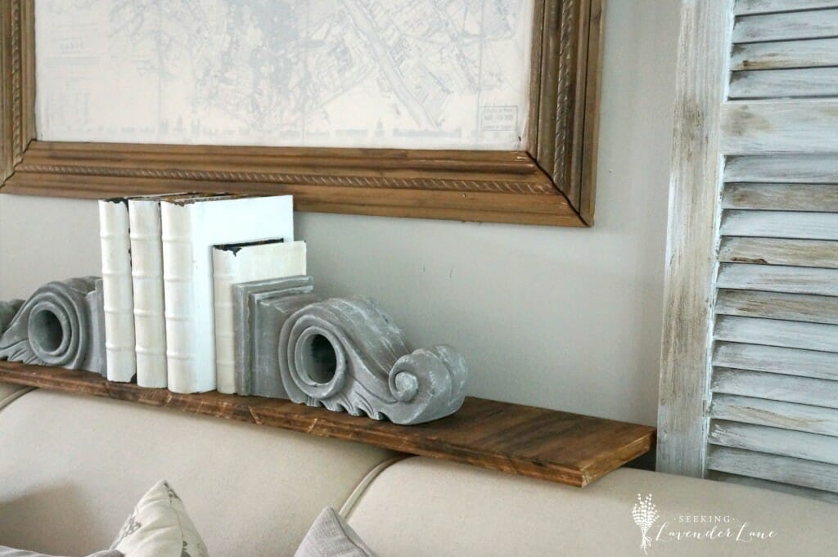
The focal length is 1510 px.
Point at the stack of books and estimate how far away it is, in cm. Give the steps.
Location: (186, 281)
Endpoints: (119, 380), (243, 196)
Span in the image = sqrt((243 - 119)^2 + (380 - 196)^2) = 222 px
True span: about 27.2 cm
Distance from the camera = focal length * true span / span in the image = 1510 * 27.2 / 222 = 185.0 cm
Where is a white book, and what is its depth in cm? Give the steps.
Location: (197, 272)
Endpoints: (168, 388), (232, 197)
Span in the image = sqrt((232 - 168)^2 + (388 - 197)^2) = 201 px
True span: about 24.4 cm
Distance from the camera = focal length * true span / span in the image = 1510 * 24.4 / 201 = 183.3 cm
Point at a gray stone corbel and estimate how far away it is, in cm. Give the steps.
Location: (339, 356)
Endpoints: (236, 321), (464, 396)
Span in the image = sqrt((464 - 236)^2 + (396 - 321)^2) = 240 px
True span: about 28.0 cm
Distance from the camera = focal length * true span / span in the image = 1510 * 28.0 / 240 = 176.2 cm
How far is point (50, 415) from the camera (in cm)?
193.0
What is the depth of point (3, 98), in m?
2.257
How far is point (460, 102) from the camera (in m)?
1.817
